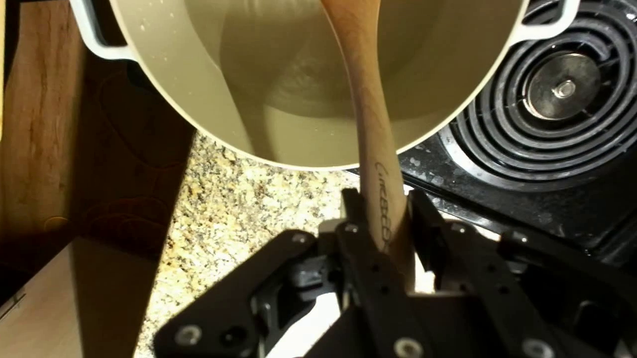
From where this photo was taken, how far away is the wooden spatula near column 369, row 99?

I'd estimate 17.3 centimetres.

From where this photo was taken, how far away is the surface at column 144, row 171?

I'd estimate 148.1 centimetres.

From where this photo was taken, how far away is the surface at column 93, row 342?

I'd estimate 123.9 centimetres.

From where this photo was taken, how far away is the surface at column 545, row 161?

I'd estimate 36.6 centimetres.

